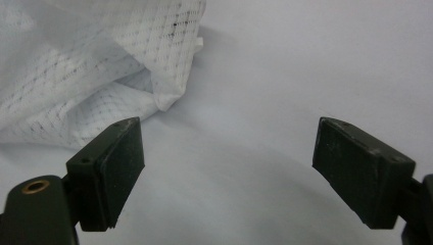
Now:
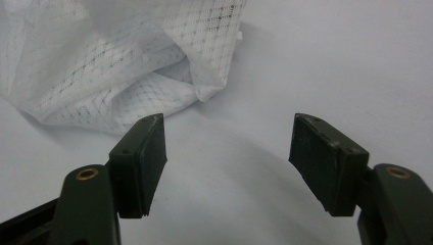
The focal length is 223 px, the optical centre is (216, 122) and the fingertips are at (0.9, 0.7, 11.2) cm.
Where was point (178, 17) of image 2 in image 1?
[128, 25]
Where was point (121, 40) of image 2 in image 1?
[75, 50]
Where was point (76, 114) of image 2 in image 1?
[28, 130]
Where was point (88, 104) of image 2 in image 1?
[41, 119]
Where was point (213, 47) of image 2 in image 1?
[169, 54]
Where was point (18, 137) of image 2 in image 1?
out of view
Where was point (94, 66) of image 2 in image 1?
[46, 79]
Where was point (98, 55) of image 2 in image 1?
[50, 67]
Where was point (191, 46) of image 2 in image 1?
[144, 54]
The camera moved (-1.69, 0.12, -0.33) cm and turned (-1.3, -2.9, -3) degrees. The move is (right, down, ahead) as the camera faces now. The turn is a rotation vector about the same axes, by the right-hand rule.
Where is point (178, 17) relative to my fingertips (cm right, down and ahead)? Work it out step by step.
Same point in image 1: (128, 25)
Lens distortion: small
Without the rotation = (128, 25) rotated by (1.3, 2.9, 3) degrees = (145, 17)
Shift in x = 145 − 178 = -33 px
Pixels from centre = 145 − 216 = -71 px
Depth = (focal length × move right − pixels from centre × move ahead) / shift = (223 × (-1.69) − (-71) × (-0.33)) / (-33) = (-376.87 − 23.43) / (-33) = -400.3 / (-33) = 12.1 cm
Right of the camera = (x − centre x) × depth / focal length = (178 − 216) × 12.1 / 223 = -2.1 cm
Down from the camera = (y − centre y) × depth / focal length = (17 − 122) × 12.1 / 223 = -5.7 cm
Offset = (right, down, depth) − fingertips = (-2.1, -5.7, 12.1) − (0.9, 0.7, 11.2) = (-3.0, -6.4, 0.9) cm
If I closed now, would that point be between the fingertips? no
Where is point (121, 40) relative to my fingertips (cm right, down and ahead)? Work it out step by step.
Same point in image 1: (75, 50)
Lens distortion: small
Without the rotation = (75, 50) rotated by (1.3, 2.9, 3) degrees = (93, 40)
Shift in x = 93 − 121 = -28 px
Pixels from centre = 93 − 216 = -123 px
Depth = (focal length × move right − pixels from centre × move ahead) / shift = (223 × (-1.69) − (-123) × (-0.33)) / (-28) = (-376.87 − 40.59) / (-28) = -417.46 / (-28) = 14.9 cm
Right of the camera = (x − centre x) × depth / focal length = (121 − 216) × 14.9 / 223 = -6.3 cm
Down from the camera = (y − centre y) × depth / focal length = (40 − 122) × 14.9 / 223 = -5.5 cm
Offset = (right, down, depth) − fingertips = (-6.3, -5.5, 14.9) − (0.9, 0.7, 11.2) = (-7.2, -6.2, 3.7) cm
If I closed now, would that point be between the fingertips? no
